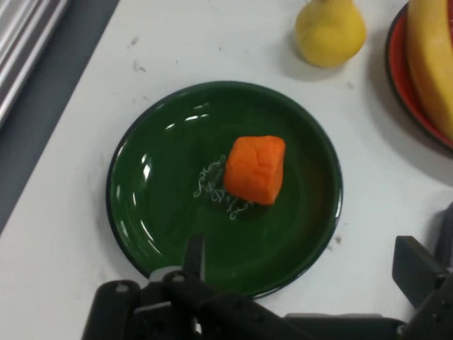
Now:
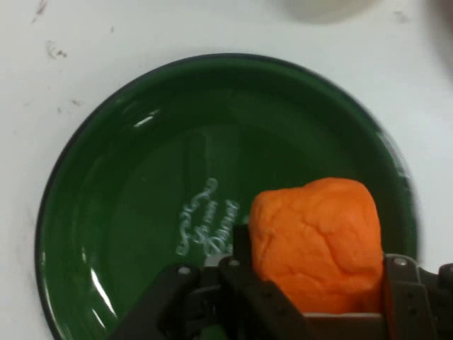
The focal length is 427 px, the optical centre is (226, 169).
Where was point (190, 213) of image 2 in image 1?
[206, 173]
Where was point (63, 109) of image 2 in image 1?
[136, 100]
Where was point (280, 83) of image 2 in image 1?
[274, 104]
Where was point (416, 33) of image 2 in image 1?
[358, 95]
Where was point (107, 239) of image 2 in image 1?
[151, 178]
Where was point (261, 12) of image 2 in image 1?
[269, 68]
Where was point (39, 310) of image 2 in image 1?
[96, 216]
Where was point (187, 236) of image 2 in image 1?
[201, 186]
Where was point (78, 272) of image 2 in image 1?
[130, 192]
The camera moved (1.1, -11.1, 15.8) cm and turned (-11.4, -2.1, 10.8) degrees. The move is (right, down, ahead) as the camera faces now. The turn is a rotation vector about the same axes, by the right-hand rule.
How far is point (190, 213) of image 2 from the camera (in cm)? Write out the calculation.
Same point in image 1: (206, 173)
Lens distortion: small
With the camera's turn undone = (206, 173) rotated by (11.4, 2.1, -10.8) degrees = (214, 90)
Disparity in y = 90 - 213 = -123 px
Pixels from centre = 90 - 169 = -79 px
Depth = (focal length × move down - pixels from centre × move ahead) / disparity = (427 × (-11.1) - (-79) × 15.8) / (-123) = (-4739.7 - (-1248.2)) / (-123) = -3491.5 / (-123) = 28.4 cm
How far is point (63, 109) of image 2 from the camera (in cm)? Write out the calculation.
Same point in image 1: (136, 100)
Lens distortion: small
With the camera's turn undone = (136, 100) rotated by (11.4, 2.1, -10.8) degrees = (128, 28)
Disparity in y = 28 - 109 = -81 px
Pixels from centre = 28 - 169 = -141 px
Depth = (focal length × move down - pixels from centre × move ahead) / disparity = (427 × (-11.1) - (-141) × 15.8) / (-81) = (-4739.7 - (-2227.8)) / (-81) = -2511.9 / (-81) = 31.0 cm
